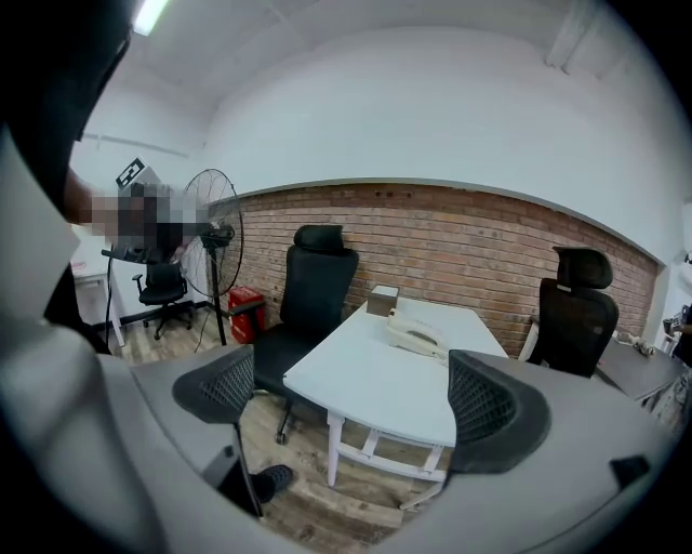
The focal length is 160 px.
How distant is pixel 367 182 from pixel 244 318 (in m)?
1.460

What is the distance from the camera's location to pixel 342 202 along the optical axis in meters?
1.083

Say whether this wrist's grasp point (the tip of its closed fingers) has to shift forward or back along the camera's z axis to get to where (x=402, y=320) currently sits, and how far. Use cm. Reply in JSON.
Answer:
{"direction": "forward", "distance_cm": 36.4}

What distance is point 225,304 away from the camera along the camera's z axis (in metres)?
1.803

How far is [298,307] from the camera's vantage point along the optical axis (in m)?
1.054

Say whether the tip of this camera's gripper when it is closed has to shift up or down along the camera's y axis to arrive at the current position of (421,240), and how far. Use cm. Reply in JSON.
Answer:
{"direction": "up", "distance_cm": 24.1}

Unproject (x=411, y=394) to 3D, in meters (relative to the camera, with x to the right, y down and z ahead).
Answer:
(0.140, 0.269, 0.297)

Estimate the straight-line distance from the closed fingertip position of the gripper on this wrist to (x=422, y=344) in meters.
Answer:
0.427

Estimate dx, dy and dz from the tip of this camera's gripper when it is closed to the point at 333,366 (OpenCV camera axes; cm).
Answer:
(-2.8, 18.4, 27.1)

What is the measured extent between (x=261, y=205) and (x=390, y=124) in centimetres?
125.3

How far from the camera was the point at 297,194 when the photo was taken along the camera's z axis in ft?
3.960

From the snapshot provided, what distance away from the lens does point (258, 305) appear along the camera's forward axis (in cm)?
92.1

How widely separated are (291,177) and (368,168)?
1.853ft

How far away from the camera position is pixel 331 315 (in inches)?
38.59

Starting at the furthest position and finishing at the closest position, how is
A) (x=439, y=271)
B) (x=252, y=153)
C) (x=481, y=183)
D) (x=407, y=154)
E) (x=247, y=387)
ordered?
1. (x=252, y=153)
2. (x=439, y=271)
3. (x=407, y=154)
4. (x=481, y=183)
5. (x=247, y=387)

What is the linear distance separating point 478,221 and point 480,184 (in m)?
0.222

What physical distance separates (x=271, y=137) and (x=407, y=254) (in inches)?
56.17

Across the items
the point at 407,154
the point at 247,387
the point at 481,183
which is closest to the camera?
the point at 247,387

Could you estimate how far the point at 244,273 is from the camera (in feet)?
5.107

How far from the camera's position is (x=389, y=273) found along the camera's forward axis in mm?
1022

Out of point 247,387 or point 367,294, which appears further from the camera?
point 367,294

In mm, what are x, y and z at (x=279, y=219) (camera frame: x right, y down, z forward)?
(-578, -451, 1303)

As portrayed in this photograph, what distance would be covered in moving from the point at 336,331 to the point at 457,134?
3.839ft

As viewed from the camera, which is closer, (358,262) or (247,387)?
(247,387)

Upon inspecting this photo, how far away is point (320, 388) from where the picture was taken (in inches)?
11.83

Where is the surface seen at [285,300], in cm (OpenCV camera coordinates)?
(-42.7, 19.7, 109.1)

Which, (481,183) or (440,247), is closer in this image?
(481,183)
